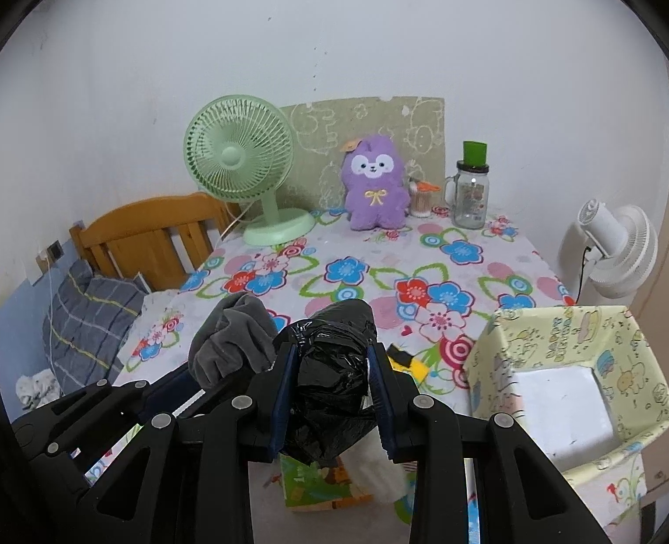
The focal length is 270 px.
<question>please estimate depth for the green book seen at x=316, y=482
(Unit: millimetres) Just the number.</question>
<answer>162</answer>
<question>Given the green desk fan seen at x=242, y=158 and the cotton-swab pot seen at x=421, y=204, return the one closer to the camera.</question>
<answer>green desk fan</answer>
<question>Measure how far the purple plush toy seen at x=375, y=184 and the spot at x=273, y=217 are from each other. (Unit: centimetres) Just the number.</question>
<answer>23.8</answer>
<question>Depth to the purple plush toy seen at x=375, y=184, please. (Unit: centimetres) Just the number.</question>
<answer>52.8</answer>
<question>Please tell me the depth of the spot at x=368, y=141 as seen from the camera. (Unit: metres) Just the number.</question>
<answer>0.570</answer>
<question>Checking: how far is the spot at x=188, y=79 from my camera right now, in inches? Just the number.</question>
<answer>20.0</answer>
